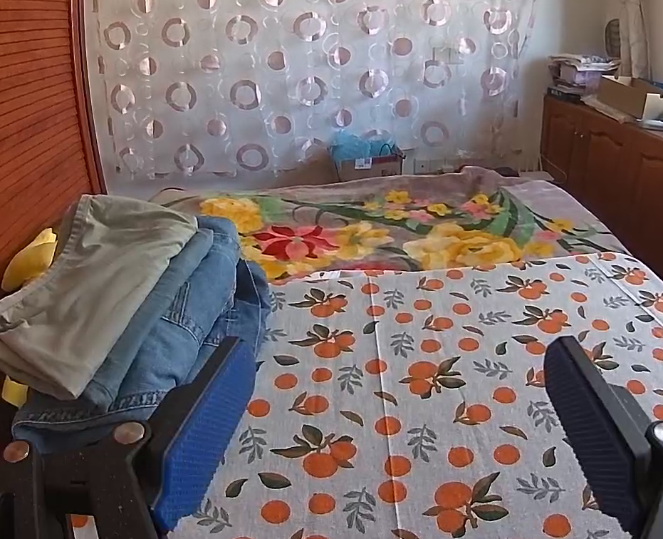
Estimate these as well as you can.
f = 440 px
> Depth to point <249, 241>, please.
1199 mm.
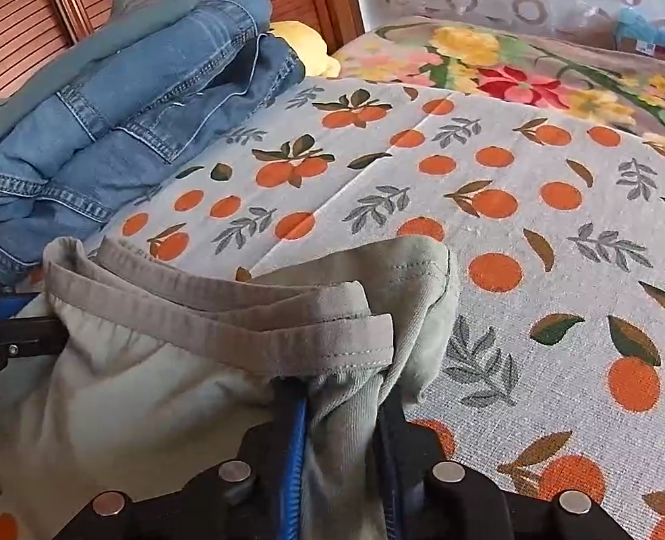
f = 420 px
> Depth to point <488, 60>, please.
882 mm.
